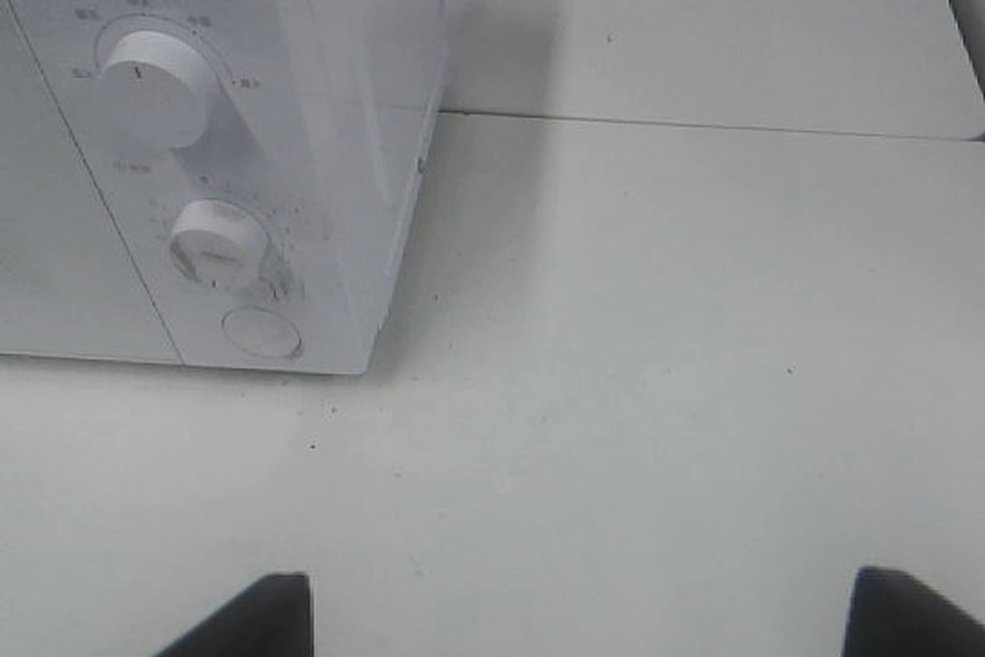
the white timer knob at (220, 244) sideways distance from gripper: Left: 14.0 cm.
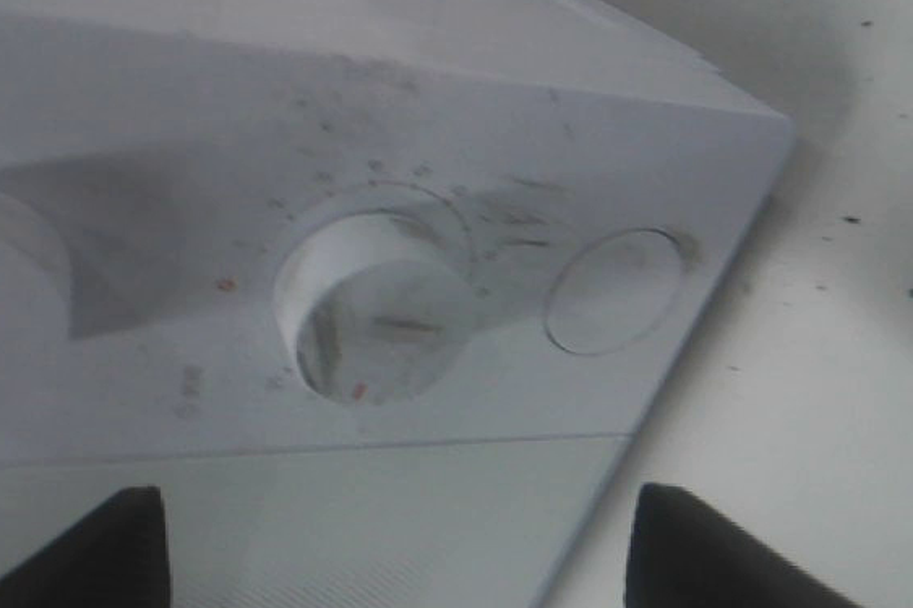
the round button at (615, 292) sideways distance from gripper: Right: 5.3 cm.
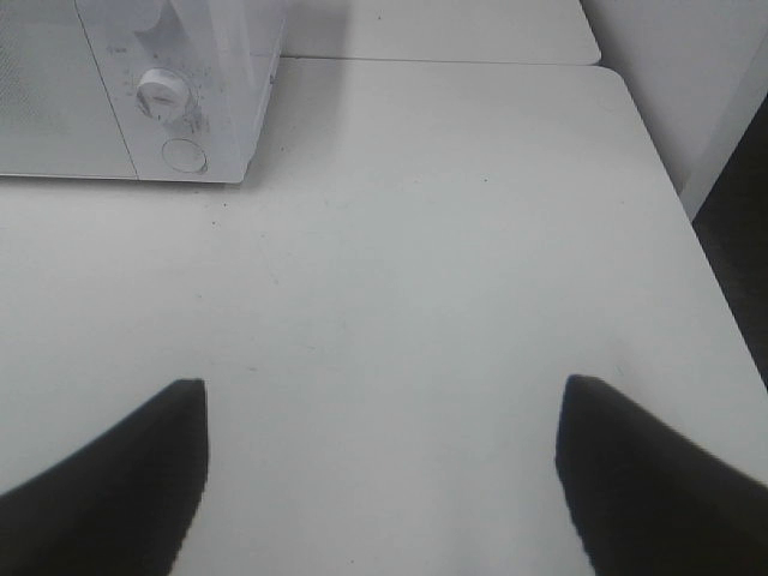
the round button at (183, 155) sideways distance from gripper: Left: 16.1 cm.
